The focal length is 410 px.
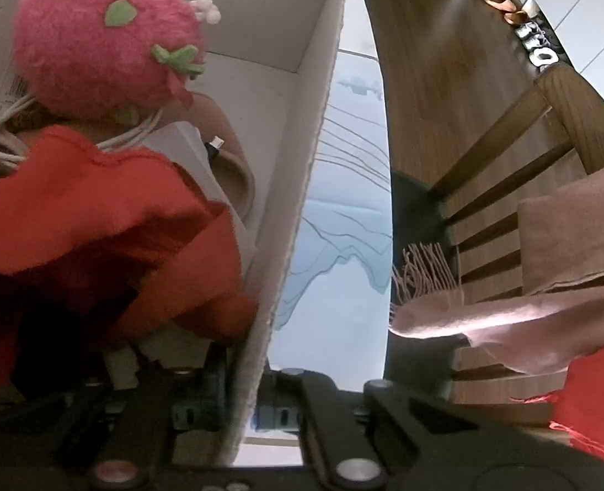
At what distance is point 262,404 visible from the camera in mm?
91

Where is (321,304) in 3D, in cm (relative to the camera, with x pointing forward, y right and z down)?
(21.7, 1.1, 3.1)

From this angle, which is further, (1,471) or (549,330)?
(549,330)

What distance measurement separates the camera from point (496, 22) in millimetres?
1617

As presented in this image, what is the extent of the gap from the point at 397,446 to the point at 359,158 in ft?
0.666

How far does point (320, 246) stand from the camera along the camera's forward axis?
227 millimetres

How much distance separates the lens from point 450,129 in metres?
1.253

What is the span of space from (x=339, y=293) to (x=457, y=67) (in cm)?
149.2

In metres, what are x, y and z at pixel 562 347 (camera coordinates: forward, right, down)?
(0.347, 0.269, 0.100)

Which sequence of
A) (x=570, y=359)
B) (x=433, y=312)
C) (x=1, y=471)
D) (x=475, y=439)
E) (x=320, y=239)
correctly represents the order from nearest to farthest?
(x=1, y=471)
(x=475, y=439)
(x=320, y=239)
(x=570, y=359)
(x=433, y=312)

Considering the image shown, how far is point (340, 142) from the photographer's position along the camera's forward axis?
0.250 meters

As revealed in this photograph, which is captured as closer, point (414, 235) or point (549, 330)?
point (549, 330)

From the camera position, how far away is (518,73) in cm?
149.0

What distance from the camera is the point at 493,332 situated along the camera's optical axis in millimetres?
440

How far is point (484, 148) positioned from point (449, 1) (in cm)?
155.6

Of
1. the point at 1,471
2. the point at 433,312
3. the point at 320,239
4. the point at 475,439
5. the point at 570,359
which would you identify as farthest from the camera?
the point at 433,312

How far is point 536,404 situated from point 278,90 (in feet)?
1.271

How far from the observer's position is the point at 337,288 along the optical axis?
0.222m

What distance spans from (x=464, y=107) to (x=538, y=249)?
3.510 ft

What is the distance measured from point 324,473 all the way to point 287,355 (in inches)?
5.82

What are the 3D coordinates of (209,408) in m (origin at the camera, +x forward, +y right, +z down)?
(0.087, -0.020, 0.038)

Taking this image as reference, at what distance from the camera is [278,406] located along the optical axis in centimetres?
9.1

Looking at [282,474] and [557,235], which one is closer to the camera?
[282,474]
